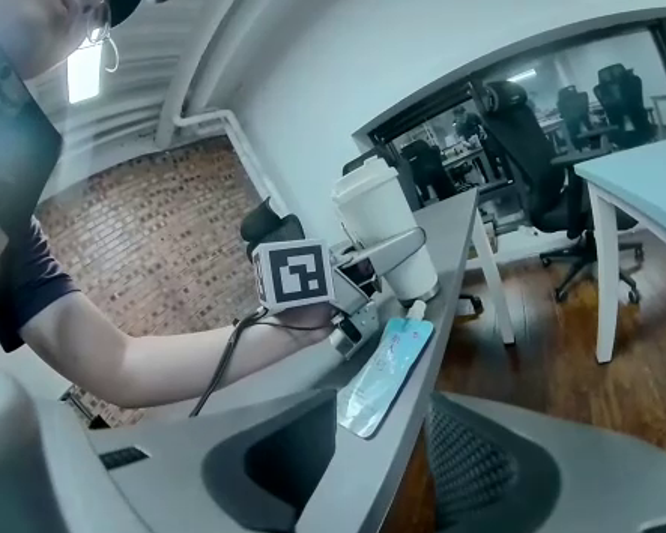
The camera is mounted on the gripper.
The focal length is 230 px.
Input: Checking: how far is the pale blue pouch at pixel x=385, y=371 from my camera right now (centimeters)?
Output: It's about 21.0 cm away.
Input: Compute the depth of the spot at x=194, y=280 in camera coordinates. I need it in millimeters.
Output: Around 1918 mm.
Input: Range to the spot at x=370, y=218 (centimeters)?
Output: It's 25.1 cm away.
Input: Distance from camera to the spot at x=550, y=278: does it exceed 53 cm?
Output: Yes.
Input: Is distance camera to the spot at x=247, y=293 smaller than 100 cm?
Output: No.
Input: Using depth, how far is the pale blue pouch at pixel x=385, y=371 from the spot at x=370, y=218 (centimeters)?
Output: ~16.6 cm
